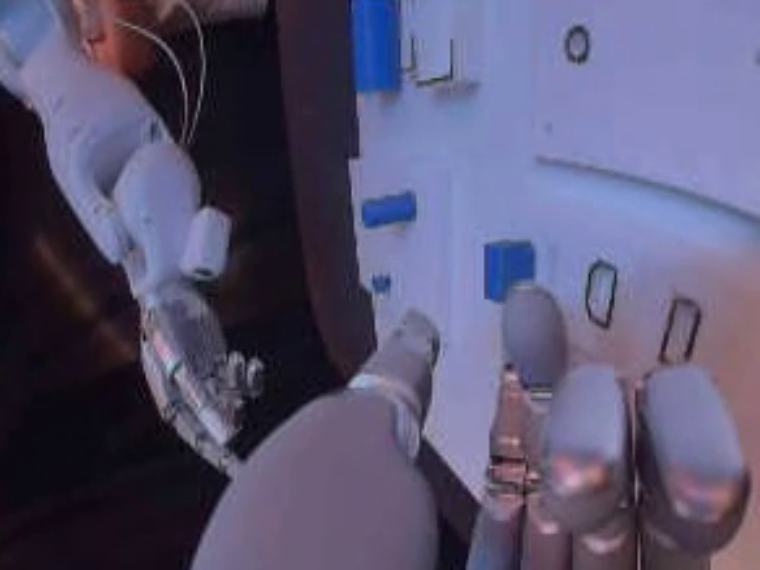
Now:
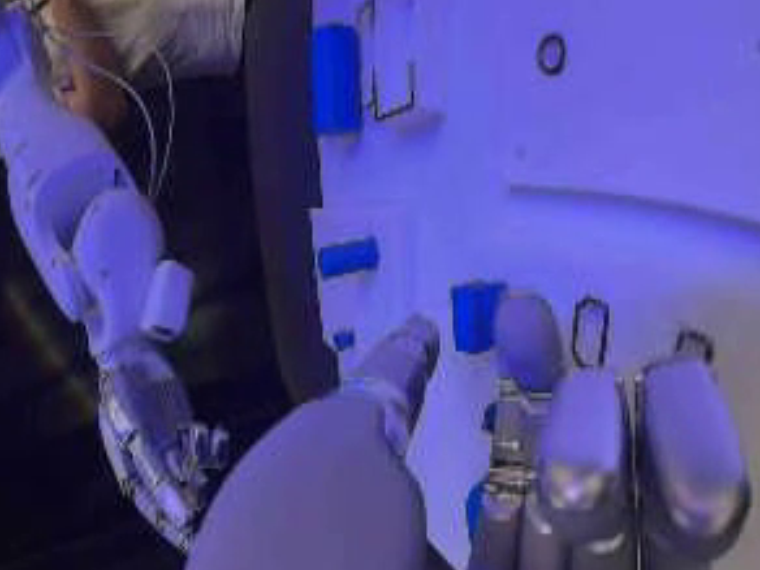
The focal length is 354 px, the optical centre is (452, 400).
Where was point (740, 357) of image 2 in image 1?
[728, 328]
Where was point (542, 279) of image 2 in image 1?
[563, 242]
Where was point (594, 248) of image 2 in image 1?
[608, 219]
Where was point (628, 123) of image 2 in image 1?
[641, 114]
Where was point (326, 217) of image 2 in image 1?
[364, 168]
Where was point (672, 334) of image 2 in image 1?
[669, 300]
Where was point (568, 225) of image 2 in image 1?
[587, 196]
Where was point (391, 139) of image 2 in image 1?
[429, 101]
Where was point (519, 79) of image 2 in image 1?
[548, 62]
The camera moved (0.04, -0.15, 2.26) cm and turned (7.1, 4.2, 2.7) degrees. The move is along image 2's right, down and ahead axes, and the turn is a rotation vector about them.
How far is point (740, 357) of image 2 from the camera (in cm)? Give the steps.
Same point in image 1: (728, 328)
Lens distortion: too large to triangulate
Estimated depth ≈ 8.5 cm
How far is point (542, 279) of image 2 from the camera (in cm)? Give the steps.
Same point in image 1: (563, 242)
Lens distortion: too large to triangulate
Estimated depth ≈ 13.5 cm
